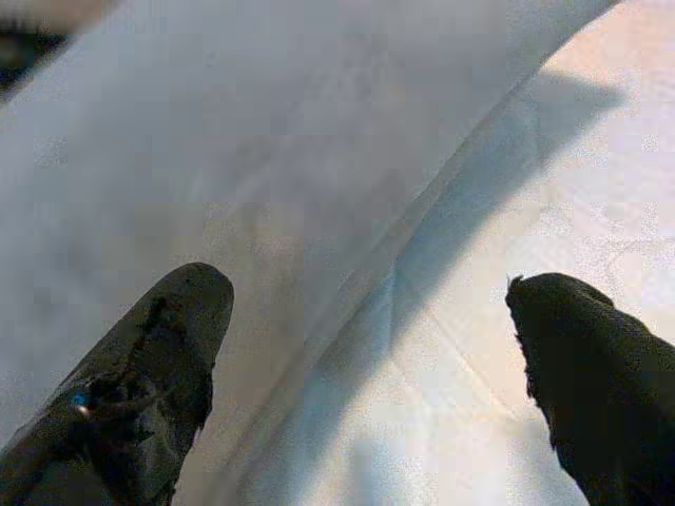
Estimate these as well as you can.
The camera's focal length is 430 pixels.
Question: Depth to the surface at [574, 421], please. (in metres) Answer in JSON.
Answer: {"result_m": 0.077}

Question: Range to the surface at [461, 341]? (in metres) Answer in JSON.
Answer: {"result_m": 0.221}

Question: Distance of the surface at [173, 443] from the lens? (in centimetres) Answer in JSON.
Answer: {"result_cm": 6.9}

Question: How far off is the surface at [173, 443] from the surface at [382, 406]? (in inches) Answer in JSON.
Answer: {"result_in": 6.3}

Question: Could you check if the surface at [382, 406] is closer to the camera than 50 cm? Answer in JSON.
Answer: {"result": true}

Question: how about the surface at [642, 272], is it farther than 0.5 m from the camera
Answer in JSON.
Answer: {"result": false}

